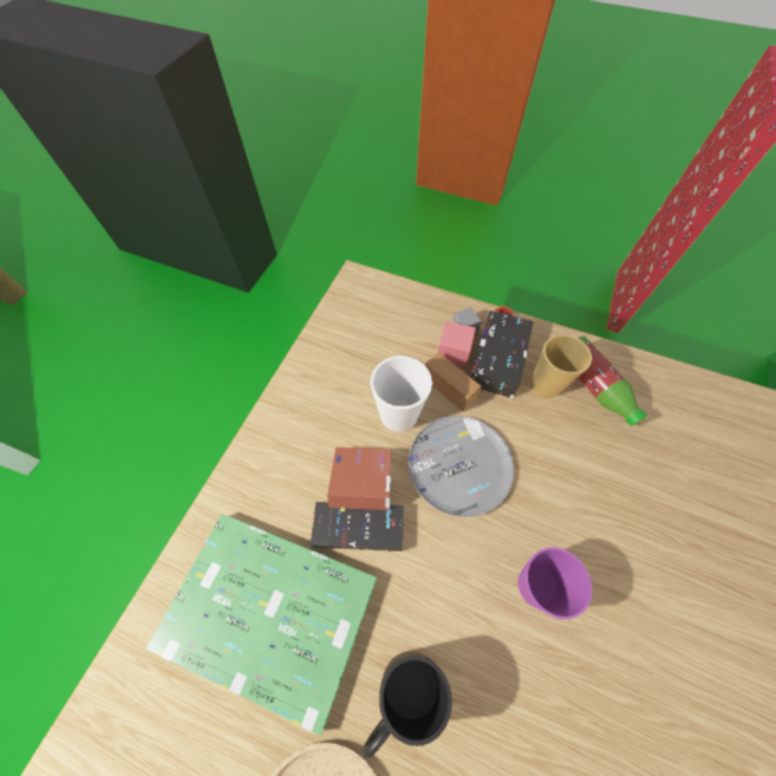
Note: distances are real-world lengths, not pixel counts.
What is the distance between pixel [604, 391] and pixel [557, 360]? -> about 8.7 cm
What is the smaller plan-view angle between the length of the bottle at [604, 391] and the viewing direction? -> about 28 deg
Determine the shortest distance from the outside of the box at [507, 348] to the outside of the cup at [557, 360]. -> about 1.9 cm
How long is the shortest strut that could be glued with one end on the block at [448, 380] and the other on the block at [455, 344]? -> about 1.2 cm
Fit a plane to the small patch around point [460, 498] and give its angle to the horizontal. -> about 0 deg
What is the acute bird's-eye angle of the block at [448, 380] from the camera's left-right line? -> about 46 deg
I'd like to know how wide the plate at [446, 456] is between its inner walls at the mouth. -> about 16.0 cm
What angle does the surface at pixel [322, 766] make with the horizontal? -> about 2 deg
